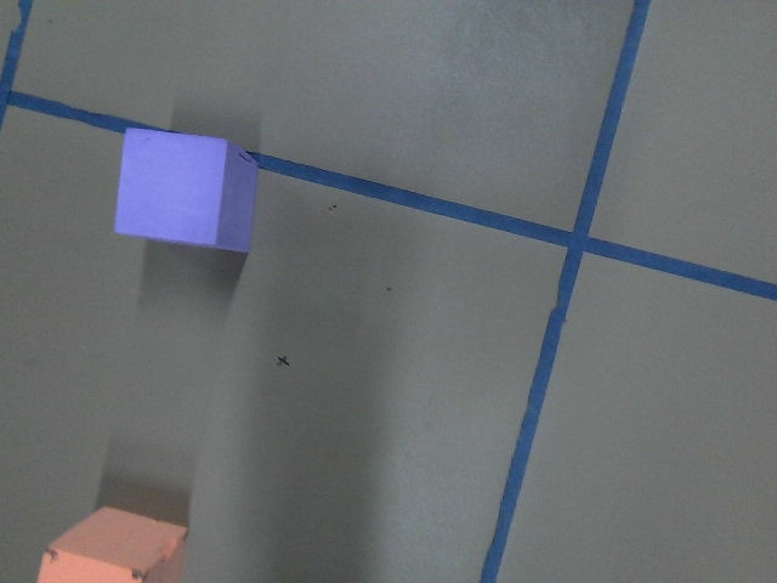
[request] What distance is there between the purple block near (187, 187) and the orange block near (117, 545)?
[reply] 21.3 centimetres
[request] Is the purple block near (187, 187)'s width bigger than 20 centimetres?
[reply] no
